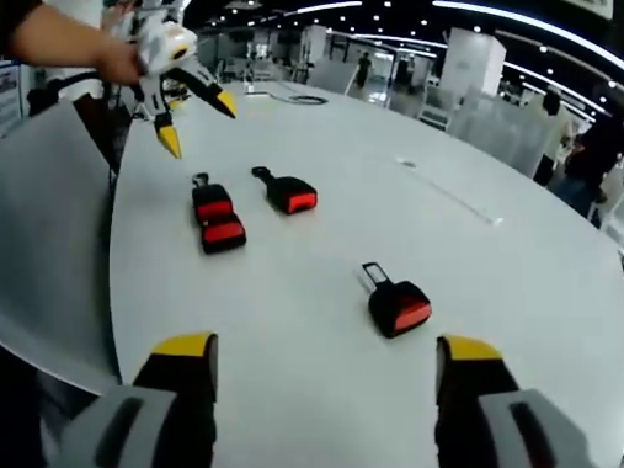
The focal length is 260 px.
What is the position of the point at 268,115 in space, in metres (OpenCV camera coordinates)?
(-0.147, -0.402, 0.811)

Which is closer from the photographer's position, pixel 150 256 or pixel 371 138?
pixel 150 256

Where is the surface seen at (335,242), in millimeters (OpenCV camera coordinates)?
(29, 10, 328)

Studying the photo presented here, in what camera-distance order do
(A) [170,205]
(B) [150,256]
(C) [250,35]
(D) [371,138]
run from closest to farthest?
(B) [150,256] → (A) [170,205] → (D) [371,138] → (C) [250,35]

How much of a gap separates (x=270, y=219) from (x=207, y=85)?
219mm

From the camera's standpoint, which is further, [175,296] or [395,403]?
[175,296]

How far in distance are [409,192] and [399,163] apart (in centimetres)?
15.6

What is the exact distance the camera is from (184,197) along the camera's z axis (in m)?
0.37

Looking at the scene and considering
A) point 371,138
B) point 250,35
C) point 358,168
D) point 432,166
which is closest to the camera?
point 358,168

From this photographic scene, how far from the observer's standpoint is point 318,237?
1.084 ft

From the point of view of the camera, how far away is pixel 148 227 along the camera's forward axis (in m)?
0.30

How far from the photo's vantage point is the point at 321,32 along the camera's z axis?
4.83 metres

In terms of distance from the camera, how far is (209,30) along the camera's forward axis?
4.66 m

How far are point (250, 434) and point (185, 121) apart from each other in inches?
33.29

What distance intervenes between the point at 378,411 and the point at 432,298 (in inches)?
5.76

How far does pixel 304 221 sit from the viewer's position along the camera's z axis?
353 millimetres

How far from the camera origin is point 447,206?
0.44 meters

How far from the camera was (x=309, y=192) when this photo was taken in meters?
0.35

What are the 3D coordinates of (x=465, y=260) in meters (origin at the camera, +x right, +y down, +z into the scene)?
(0.218, 0.039, 0.324)

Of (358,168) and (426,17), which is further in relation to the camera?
(426,17)

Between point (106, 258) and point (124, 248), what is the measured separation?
55 millimetres

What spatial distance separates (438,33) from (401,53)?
1.06 metres

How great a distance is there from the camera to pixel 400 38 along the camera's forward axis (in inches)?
182.98
